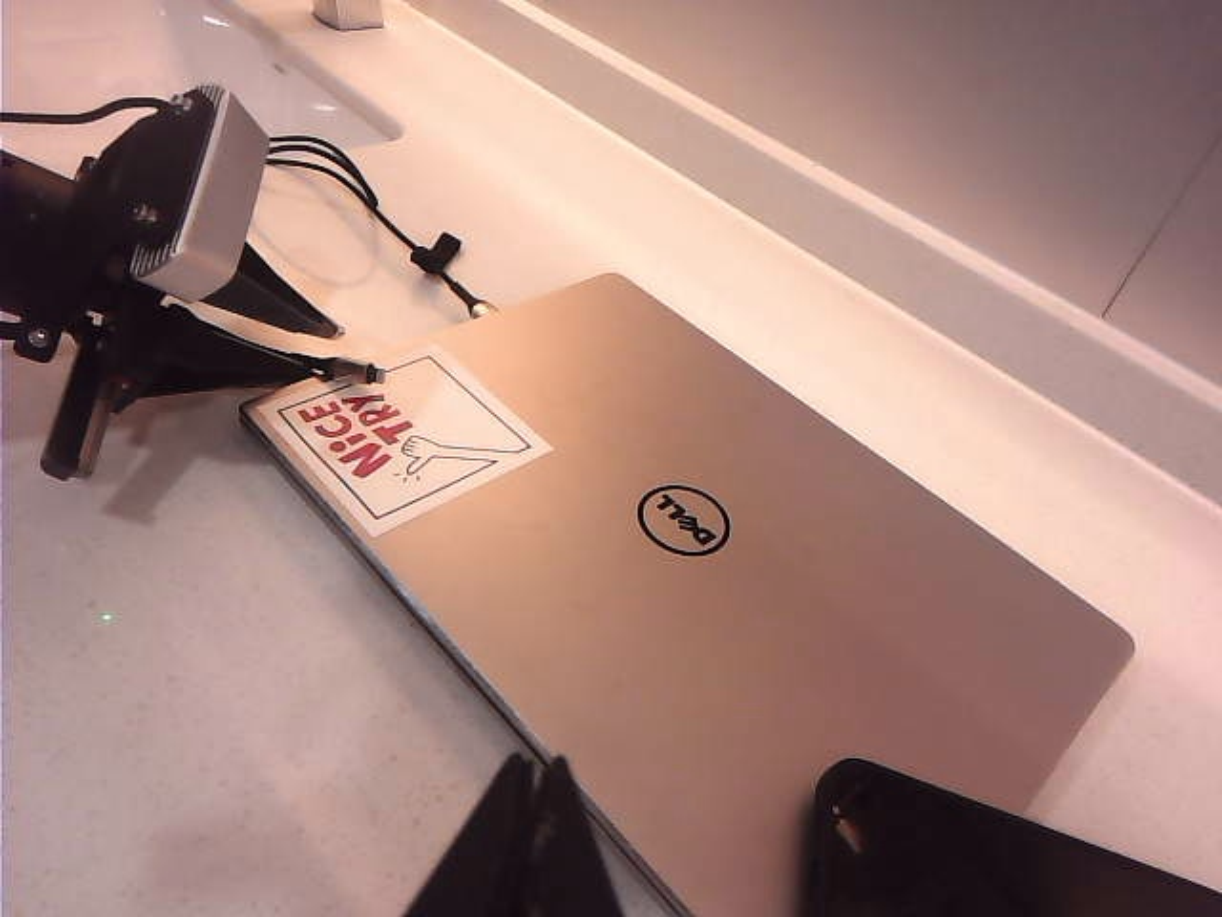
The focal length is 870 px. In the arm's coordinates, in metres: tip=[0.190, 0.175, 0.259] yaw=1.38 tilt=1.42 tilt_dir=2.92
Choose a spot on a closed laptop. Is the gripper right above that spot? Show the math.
Closed laptop: pixel (726, 575)
Where the gripper would land: below the image
Error right in the image ≈ 0.083 m
Error up in the image ≈ 0.186 m
Image right, in the arm's axes = (cos(yaw), sin(yaw)) = (cos(1.38), sin(1.38)) = (0.190, 0.982)
Image up, in the arm's axes = (-sin(yaw), cos(yaw)) = (-0.982, 0.190)
Move = error right · image right + error up · image up = 0.083 · (0.190, 0.982) + 0.186 · (-0.982, 0.190) = (-0.167, 0.117) m
Target = tip + move = (0.190, 0.175) + (-0.167, 0.117) = (0.023, 0.292) m
Distance to move = √((-0.167)² + 0.117²) = 0.204 m
Lined up (within 0.02 m)? 0.204 ≥ 0.02, so no
